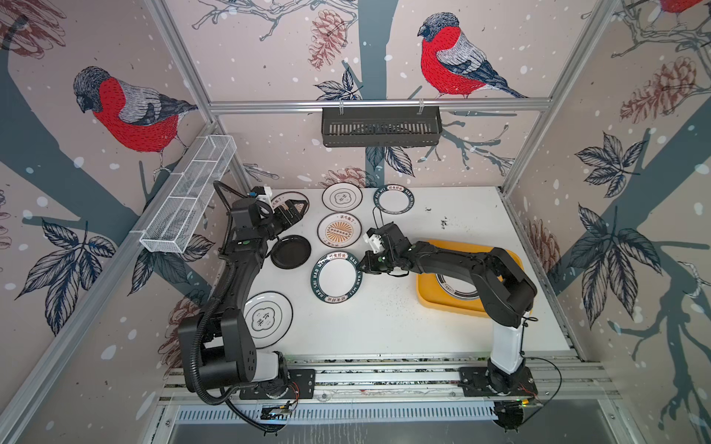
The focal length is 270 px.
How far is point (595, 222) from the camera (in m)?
0.770
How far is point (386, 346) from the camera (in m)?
0.805
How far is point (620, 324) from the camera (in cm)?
70.8
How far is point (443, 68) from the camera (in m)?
0.879
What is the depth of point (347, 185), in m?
1.232
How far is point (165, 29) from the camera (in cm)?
74.7
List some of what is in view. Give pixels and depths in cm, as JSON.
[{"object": "small black plate", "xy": [289, 252], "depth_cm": 100.3}, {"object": "dark green rim plate back", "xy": [393, 199], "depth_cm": 118.9}]
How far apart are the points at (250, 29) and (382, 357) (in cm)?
104.7
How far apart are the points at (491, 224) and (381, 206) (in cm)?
45.6
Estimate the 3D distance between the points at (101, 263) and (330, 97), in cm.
78.0
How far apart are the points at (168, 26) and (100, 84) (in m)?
0.280
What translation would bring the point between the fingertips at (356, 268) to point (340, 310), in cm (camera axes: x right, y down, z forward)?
-5.1, 13.0, -2.5
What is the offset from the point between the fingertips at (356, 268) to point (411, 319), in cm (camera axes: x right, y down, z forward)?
17.9, 15.4, -4.2
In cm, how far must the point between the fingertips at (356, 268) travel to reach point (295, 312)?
24.3
